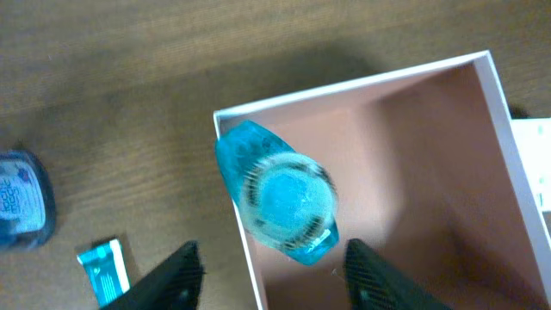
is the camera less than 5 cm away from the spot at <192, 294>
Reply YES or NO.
NO
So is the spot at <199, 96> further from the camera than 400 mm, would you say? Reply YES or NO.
NO
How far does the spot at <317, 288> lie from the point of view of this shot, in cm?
Estimated at 25.5 cm.
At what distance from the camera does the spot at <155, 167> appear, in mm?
I'd say 257 mm.
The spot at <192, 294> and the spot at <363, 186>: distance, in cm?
Estimated: 21.5 cm.
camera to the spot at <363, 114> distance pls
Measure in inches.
10.8 in, roughly.
